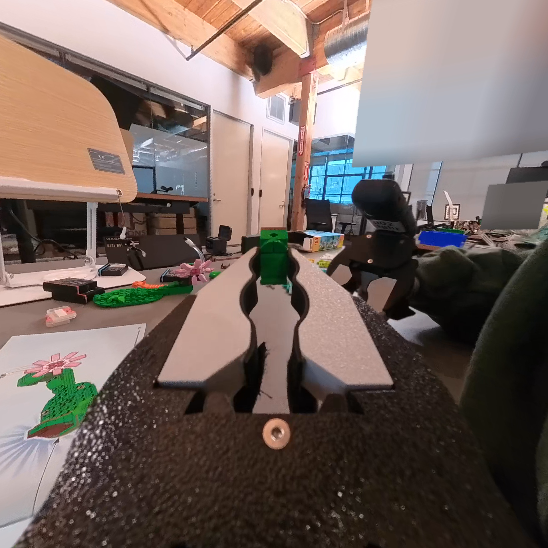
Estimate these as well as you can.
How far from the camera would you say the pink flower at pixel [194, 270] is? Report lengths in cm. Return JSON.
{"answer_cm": 38.5}
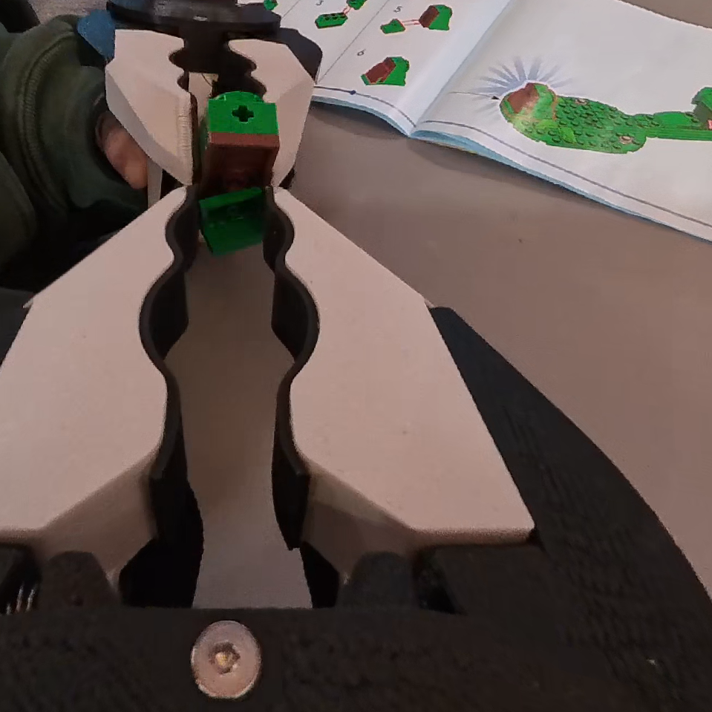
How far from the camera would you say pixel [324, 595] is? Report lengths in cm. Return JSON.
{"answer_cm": 22.9}
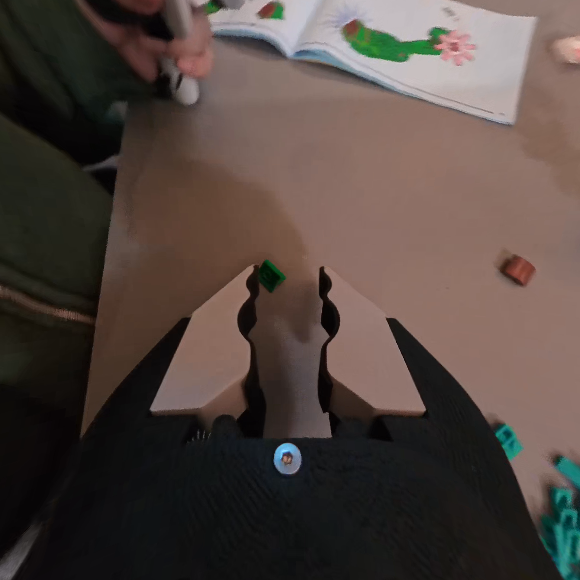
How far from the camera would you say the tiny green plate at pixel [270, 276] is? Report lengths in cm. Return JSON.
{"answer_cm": 16.2}
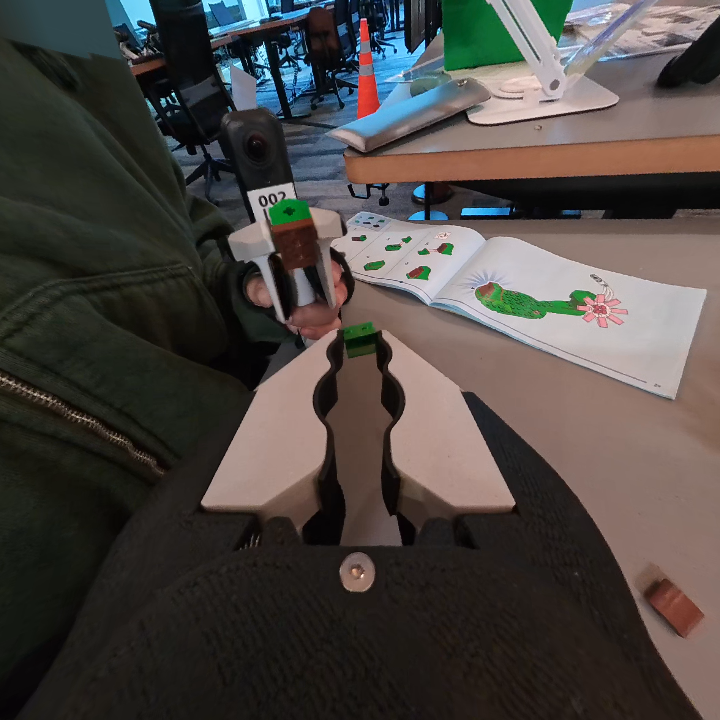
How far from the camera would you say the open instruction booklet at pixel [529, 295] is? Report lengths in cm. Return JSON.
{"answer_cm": 29.1}
